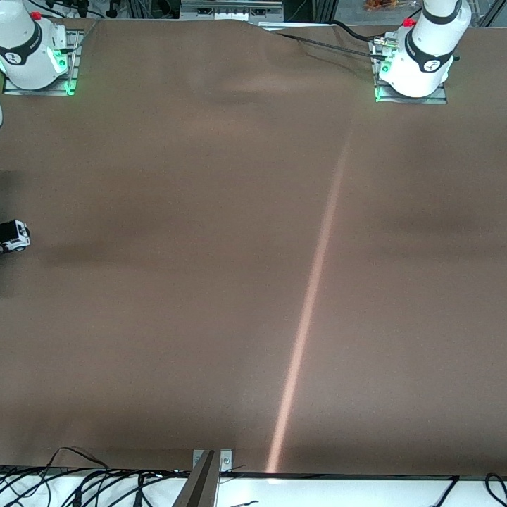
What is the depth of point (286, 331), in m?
1.046
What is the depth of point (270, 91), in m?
1.241
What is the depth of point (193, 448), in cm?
96.2
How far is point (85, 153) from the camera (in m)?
1.189
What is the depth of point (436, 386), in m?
1.008
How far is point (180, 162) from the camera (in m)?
1.183
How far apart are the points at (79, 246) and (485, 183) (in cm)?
102.7
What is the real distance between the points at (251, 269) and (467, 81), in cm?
80.8
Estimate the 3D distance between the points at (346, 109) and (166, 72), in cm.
49.7
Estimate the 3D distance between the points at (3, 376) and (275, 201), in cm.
74.8
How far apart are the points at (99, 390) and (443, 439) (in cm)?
74.4
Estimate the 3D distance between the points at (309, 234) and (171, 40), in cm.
67.8
